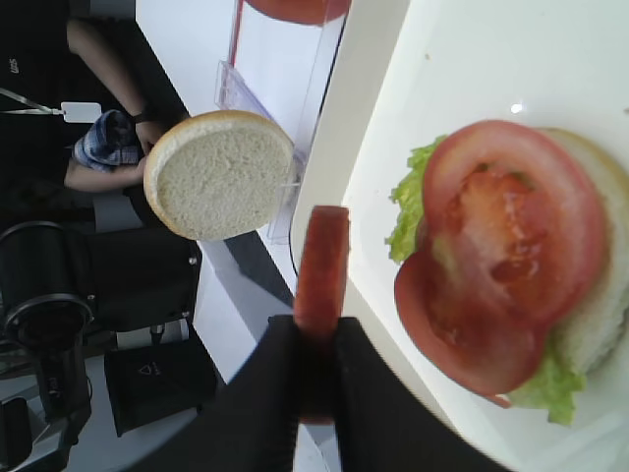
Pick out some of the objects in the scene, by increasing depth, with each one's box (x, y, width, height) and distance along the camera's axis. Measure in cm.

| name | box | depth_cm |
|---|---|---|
| green lettuce leaf | [508, 336, 78, 90] | 14.2 |
| green lettuce leaf | [386, 136, 60, 128] | 18.7 |
| white tray | [292, 0, 337, 472] | 21.3 |
| clear plastic holder | [215, 4, 130, 241] | 38.4 |

